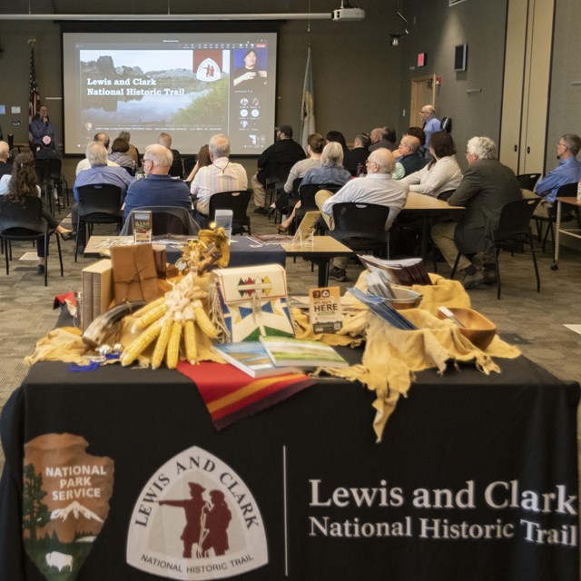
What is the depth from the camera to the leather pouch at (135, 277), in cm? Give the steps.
Edges: (135, 244), (135, 301)
Actual size across the view: about 18.1 cm
Apparent size = 301 - 244 = 57 px
Focal length: about 840 px
Distance from the camera = focal length * actual size / apparent size = 840 * 18.1 / 57 = 266.7 cm
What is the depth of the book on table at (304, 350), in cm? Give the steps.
Edges: (260, 340), (348, 365)
Actual size across the view: about 25.6 cm
Apparent size = sqrt((348 - 260)^2 + (365 - 340)^2) = 91 px
Distance from the camera = focal length * actual size / apparent size = 840 * 25.6 / 91 = 236.3 cm
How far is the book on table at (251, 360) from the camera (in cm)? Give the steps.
Edges: (213, 345), (299, 371)
Actual size across the view: about 24.6 cm
Apparent size = sqrt((299 - 213)^2 + (371 - 345)^2) = 90 px
Distance from the camera = focal length * actual size / apparent size = 840 * 24.6 / 90 = 229.6 cm
